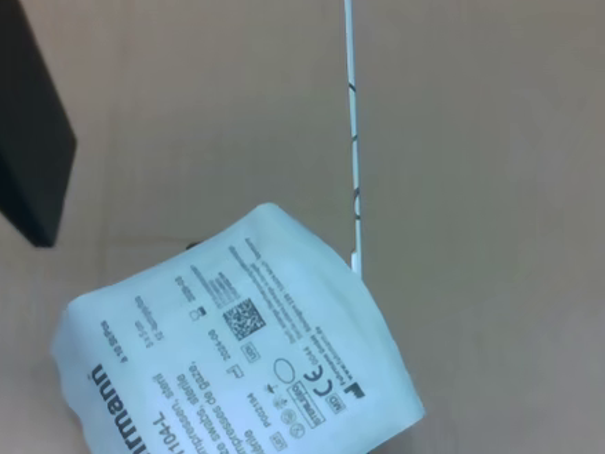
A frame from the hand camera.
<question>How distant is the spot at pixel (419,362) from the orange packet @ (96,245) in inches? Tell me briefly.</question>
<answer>This photo doesn't show any orange packet.</answer>
<question>what depth is the spot at pixel (379,151) at
Use inches. Use a full sentence.</question>
<answer>The spot at pixel (379,151) lies at roughly 10.9 inches from the camera.</answer>
